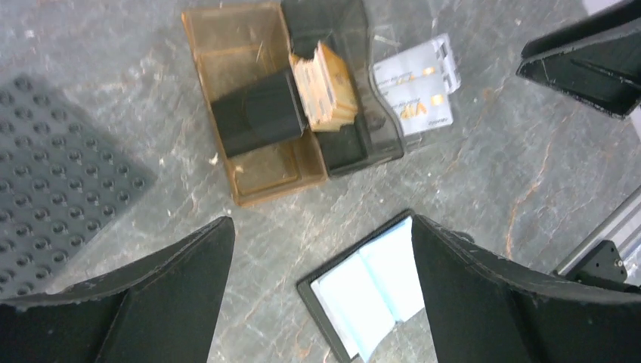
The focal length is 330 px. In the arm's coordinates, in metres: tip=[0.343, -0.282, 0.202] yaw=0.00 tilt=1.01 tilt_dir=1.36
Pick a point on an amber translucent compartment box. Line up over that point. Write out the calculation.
Amber translucent compartment box: at (236, 33)
Spot straight below the gripper: (265, 218)
Error right in the picture ≈ -0.032 m
Error up in the picture ≈ 0.173 m
Picture right, in the arm's axes = (cos(yaw), sin(yaw)) = (cos(0.00), sin(0.00)) = (1.000, 0.000)
Picture up, in the arm's axes = (-sin(yaw), cos(yaw)) = (0.000, 1.000)
Move = error right × picture right + error up × picture up = -0.032 × (1.000, 0.000) + 0.173 × (0.000, 1.000) = (-0.032, 0.173) m
Target = tip + move = (0.343, -0.282) + (-0.032, 0.173) = (0.311, -0.109) m
Length of the move = √((-0.032)² + 0.173²) = 0.176 m
Lined up before moving (within 0.02 m)? 0.176 ≥ 0.02, so no
